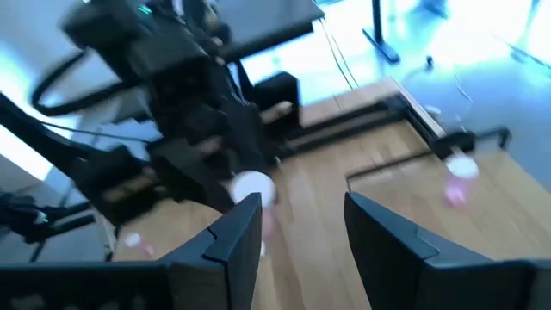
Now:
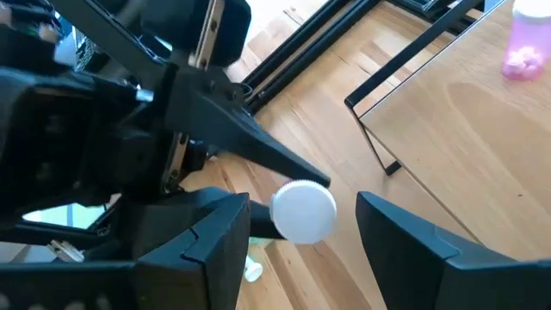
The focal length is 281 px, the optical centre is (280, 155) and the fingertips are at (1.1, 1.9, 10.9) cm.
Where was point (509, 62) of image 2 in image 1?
[447, 194]
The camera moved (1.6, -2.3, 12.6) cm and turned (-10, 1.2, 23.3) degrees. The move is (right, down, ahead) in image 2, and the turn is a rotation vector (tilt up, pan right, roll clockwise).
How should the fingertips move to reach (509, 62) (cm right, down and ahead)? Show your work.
Same point in image 1: (447, 194)
Lens distortion: small
Corrected for the turn = (447, 194) rotated by (10, -1.2, -23.3) degrees = (433, 78)
Disparity in x = 433 - 509 = -76 px
Pixels from centre = 433 - 280 = 153 px
Depth = (focal length * move right - pixels from centre * move ahead) / disparity = (281 * 1.6 - 153 * 12.6) / (-76) = (449.6 - 1927.8) / (-76) = -1478.2 / (-76) = 19.4 cm
Right of the camera: about 16.0 cm
Down from the camera: about -6.6 cm
From the fingertips = (right, down, depth) - fingertips = (16.0, -6.6, 19.4) - (1.1, 1.9, 10.9) = (14.9, -8.5, 8.5) cm
Between the fingers? no
